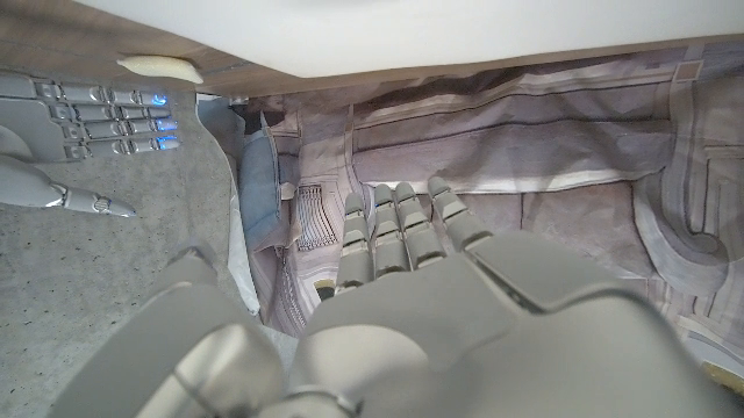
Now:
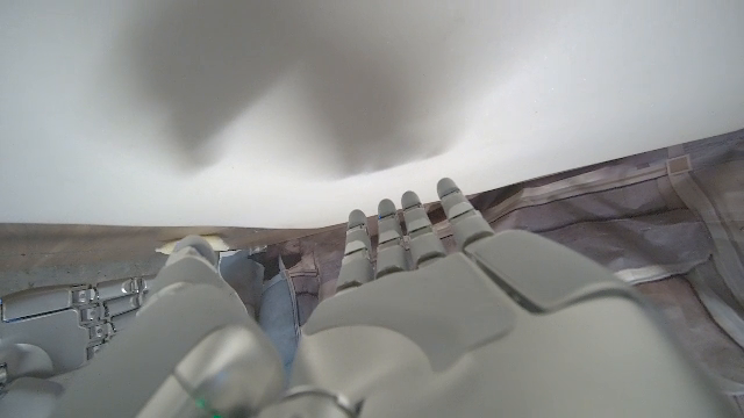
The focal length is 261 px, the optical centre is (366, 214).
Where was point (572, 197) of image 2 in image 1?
[569, 92]
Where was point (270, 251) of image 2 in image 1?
[251, 104]
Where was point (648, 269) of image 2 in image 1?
[604, 172]
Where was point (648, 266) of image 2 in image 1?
[605, 169]
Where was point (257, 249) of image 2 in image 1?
[238, 100]
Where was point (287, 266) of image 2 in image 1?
[269, 124]
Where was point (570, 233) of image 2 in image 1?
[551, 130]
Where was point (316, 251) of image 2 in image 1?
[300, 111]
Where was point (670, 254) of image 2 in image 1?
[630, 162]
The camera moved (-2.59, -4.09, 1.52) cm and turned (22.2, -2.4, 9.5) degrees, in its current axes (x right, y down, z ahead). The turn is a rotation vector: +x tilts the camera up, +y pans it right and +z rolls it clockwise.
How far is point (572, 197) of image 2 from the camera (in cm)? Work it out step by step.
In image 1: (569, 92)
Lens distortion: small, but non-square pixels can throw off triangulation
Depth by eye ~ 47.2 cm
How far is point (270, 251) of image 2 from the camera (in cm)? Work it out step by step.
In image 1: (251, 104)
Lens distortion: small, but non-square pixels can throw off triangulation
Depth by eye ~ 93.8 cm
